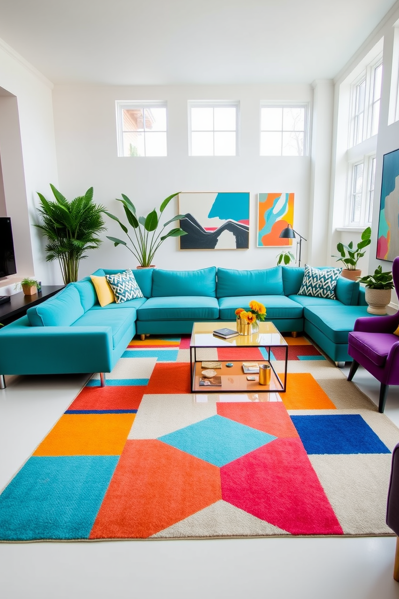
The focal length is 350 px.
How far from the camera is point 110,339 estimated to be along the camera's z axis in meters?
2.87

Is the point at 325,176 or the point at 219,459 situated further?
the point at 325,176

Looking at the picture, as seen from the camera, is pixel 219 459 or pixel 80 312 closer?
pixel 219 459

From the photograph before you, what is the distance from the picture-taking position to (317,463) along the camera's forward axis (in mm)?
1971

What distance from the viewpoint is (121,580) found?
1376 millimetres

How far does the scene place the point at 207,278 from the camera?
14.8ft

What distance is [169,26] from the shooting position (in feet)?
12.3

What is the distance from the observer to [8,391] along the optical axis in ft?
9.53

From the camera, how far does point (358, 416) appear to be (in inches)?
95.1

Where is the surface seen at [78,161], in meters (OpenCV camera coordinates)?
(-1.95, -2.25, 5.59)

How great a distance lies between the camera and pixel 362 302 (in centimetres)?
382

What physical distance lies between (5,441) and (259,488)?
1.60 m

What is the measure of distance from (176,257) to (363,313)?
3.28 m

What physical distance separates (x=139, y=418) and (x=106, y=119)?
16.0 feet

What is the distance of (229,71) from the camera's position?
16.0 feet

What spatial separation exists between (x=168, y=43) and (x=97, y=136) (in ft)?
6.48

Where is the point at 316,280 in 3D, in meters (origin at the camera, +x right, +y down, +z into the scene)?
(1.44, -0.24, 4.23)

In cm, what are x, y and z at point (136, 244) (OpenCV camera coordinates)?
(-105, -94, 584)

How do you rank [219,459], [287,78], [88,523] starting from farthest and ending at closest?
[287,78], [219,459], [88,523]

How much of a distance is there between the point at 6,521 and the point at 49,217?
4110mm

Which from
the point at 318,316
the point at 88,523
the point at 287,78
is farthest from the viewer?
the point at 287,78

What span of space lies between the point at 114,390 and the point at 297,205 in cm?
433

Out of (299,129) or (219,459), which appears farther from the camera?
(299,129)
